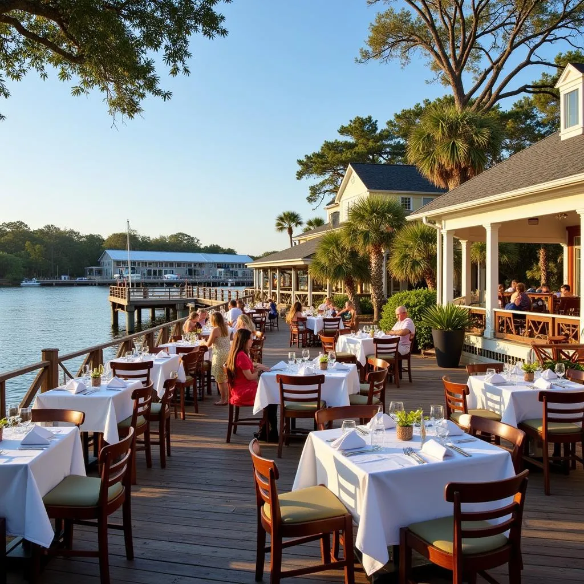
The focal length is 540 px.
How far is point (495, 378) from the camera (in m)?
6.76
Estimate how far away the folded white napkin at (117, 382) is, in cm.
667.6
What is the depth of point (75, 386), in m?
6.50
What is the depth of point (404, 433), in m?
4.23
